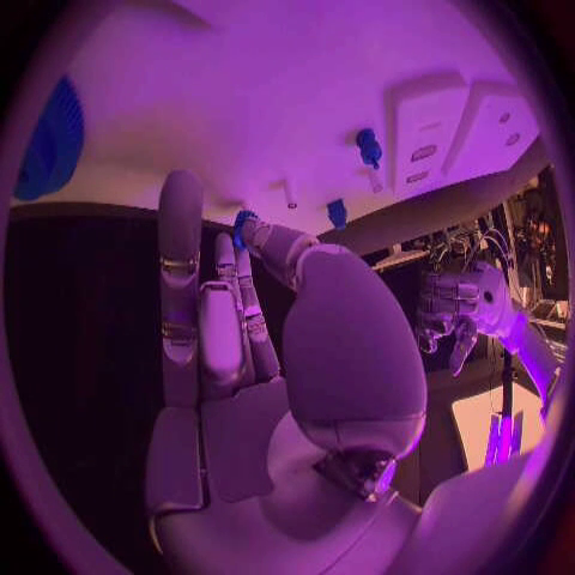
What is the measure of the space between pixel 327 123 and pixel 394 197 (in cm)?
14.6

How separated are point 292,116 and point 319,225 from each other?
16.2 centimetres

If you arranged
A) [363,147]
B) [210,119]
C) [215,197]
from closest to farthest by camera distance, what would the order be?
[210,119], [363,147], [215,197]

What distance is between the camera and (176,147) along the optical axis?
0.203 ft

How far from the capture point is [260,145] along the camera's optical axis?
7.9 cm

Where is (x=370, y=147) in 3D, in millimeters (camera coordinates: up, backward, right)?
(69, -78, 55)

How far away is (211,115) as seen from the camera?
53 mm

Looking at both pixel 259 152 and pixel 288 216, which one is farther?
pixel 288 216

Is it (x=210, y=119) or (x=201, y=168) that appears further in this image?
(x=201, y=168)

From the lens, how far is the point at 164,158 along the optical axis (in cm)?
6.4

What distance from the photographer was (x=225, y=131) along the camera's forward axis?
6.4 centimetres

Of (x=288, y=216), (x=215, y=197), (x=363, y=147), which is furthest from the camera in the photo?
(x=288, y=216)

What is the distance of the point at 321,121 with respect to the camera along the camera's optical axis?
0.070m

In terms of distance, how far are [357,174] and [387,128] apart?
1.92 inches

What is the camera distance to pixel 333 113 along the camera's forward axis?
64 mm

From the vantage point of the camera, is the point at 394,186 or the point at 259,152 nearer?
the point at 259,152

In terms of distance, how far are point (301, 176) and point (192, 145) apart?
0.263ft

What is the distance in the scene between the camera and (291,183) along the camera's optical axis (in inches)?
4.65

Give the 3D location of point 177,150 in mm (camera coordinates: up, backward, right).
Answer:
(58, -63, -56)

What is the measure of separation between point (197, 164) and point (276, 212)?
0.310 feet

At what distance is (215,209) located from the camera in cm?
12.5

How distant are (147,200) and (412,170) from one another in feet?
0.709

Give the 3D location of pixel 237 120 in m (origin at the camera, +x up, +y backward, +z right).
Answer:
(0.065, -0.061, -0.022)
